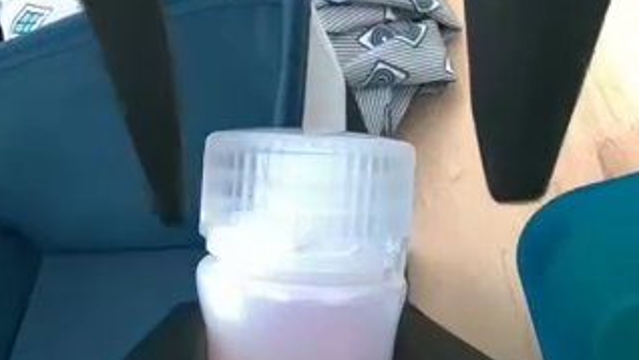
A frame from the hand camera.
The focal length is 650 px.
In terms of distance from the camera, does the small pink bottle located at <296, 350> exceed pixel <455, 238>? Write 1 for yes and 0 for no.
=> 0
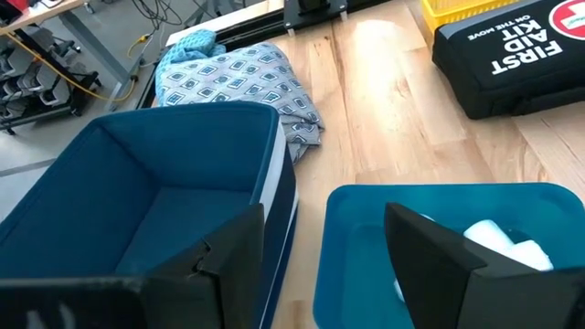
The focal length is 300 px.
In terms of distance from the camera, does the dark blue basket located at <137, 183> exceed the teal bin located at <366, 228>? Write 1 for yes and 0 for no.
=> 1
